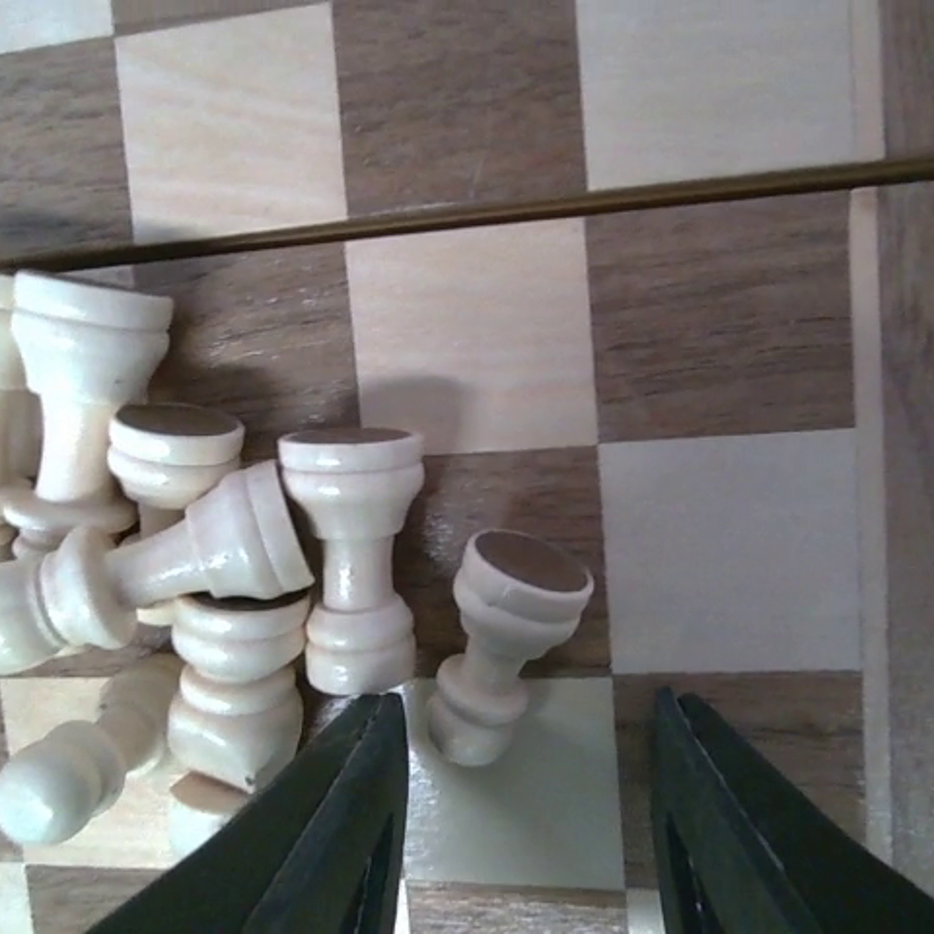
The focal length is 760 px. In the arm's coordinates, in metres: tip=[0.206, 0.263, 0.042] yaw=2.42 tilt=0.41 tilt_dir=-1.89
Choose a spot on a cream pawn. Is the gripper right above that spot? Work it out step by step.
Cream pawn: pixel (20, 611)
Where the gripper would land: (534, 724)
Gap right in the picture: about -0.052 m
Gap up in the picture: about 0.020 m
Picture right, in the arm's axes = (cos(yaw), sin(yaw)) = (cos(2.42), sin(2.42)) = (-0.751, 0.661)
Picture up, in the arm's axes = (-sin(yaw), cos(yaw)) = (-0.661, -0.751)
Move = gap right * picture right + gap up * picture up = -0.052 * (-0.751, 0.661) + 0.020 * (-0.661, -0.751) = (0.026, -0.049) m
Goal = tip + move = (0.206, 0.263) + (0.026, -0.049) = (0.232, 0.214) m
Distance to move = sqrt(0.026^2 + (-0.049)^2) = 0.055 m
Lined up (within 0.02 m)? 0.055 >= 0.02, so no
